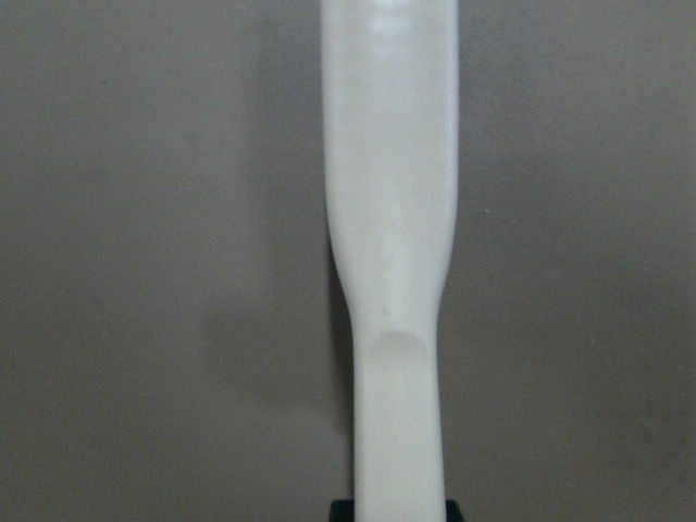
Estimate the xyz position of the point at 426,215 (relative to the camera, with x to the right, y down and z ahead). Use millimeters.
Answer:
(24, -13, 153)

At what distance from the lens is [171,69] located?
0.225m

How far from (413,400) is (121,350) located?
0.147 m

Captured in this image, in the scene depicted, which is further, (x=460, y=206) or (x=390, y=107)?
(x=460, y=206)

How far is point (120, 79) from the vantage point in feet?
0.745

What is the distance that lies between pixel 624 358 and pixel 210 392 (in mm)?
178

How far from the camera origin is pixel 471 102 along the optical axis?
216 millimetres

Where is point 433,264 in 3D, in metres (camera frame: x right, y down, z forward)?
(0.025, 0.002, 0.153)

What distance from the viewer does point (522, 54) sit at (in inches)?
8.46

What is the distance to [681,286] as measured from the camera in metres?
0.209

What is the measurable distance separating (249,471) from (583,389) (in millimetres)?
147

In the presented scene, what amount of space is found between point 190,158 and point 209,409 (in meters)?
0.112

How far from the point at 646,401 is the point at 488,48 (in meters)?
0.163

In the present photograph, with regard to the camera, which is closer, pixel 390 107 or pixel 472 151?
pixel 390 107

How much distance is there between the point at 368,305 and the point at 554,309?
0.103 m

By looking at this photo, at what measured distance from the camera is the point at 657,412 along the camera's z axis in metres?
0.209

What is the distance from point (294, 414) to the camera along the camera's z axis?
219 mm

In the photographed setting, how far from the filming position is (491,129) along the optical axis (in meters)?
0.215

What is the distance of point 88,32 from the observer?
0.750 ft

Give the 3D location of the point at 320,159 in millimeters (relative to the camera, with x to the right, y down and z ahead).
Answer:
(-13, -44, 220)
